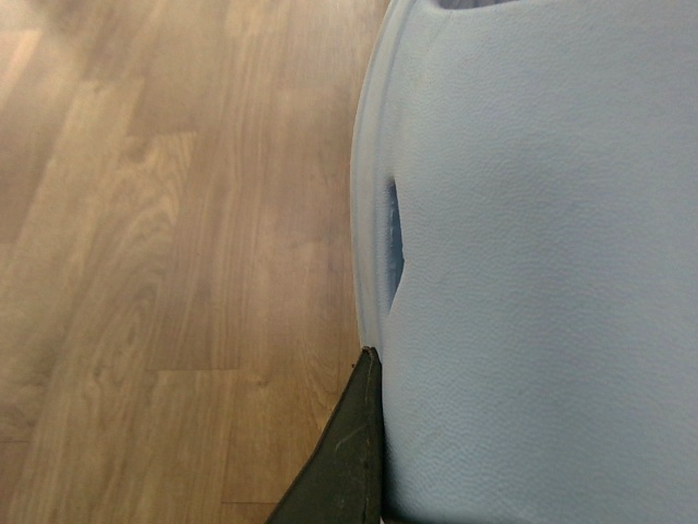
the surface at (461, 71) distance to camera = 7.6 centimetres
3D distance between the surface at (50, 507) and the surface at (461, 71) = 56.5 centimetres
more distant: the surface at (645, 364) or the surface at (408, 78) = the surface at (408, 78)
the surface at (386, 349)–the surface at (580, 473) distance = 3.4 centimetres
